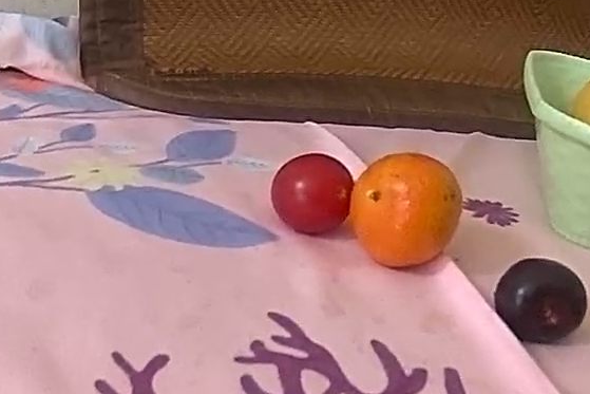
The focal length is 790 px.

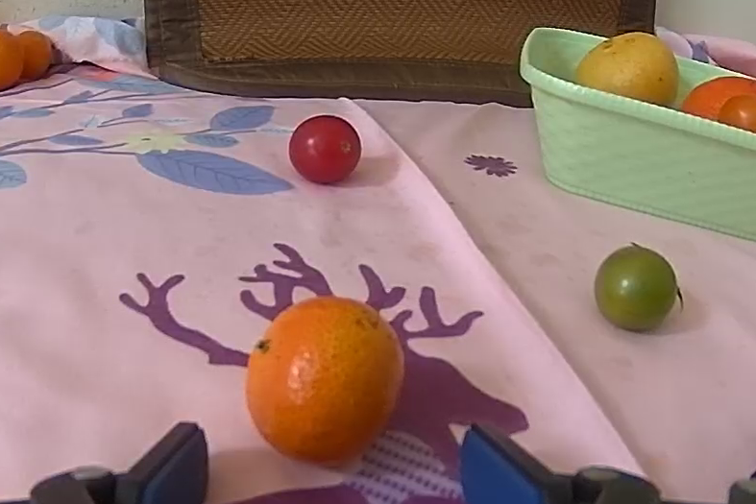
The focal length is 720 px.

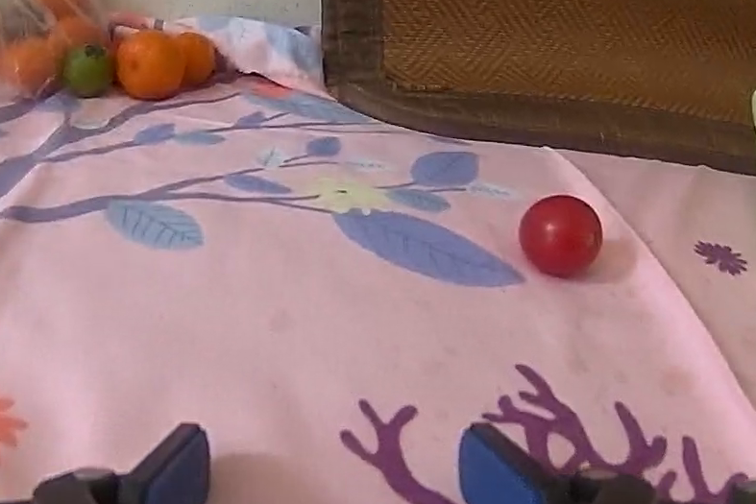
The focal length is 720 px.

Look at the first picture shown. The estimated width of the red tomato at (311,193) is 0.03 metres.
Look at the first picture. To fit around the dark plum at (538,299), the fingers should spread 0.03 metres.
